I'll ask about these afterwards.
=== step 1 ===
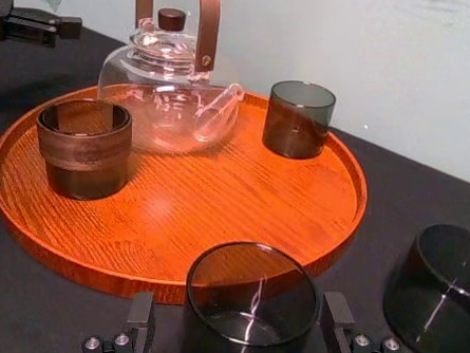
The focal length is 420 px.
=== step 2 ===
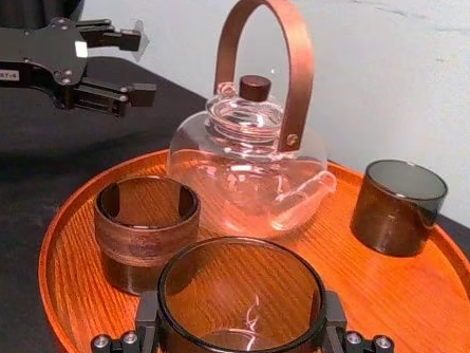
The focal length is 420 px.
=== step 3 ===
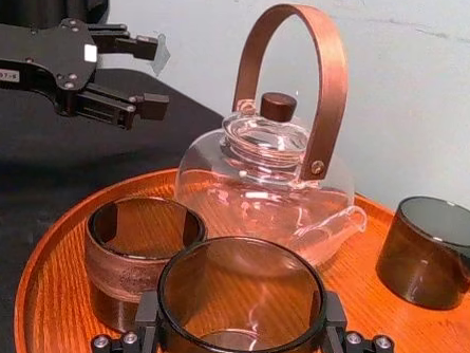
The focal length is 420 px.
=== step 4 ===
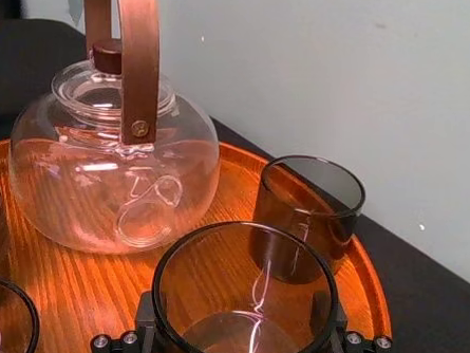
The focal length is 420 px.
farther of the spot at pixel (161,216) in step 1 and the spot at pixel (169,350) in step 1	the spot at pixel (161,216) in step 1
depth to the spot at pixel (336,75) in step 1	49.7 centimeters
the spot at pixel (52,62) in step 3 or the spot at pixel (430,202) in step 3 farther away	the spot at pixel (430,202) in step 3
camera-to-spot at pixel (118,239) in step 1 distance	29.5 centimeters
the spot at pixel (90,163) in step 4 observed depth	23.5 centimeters
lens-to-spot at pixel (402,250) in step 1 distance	33.1 centimeters
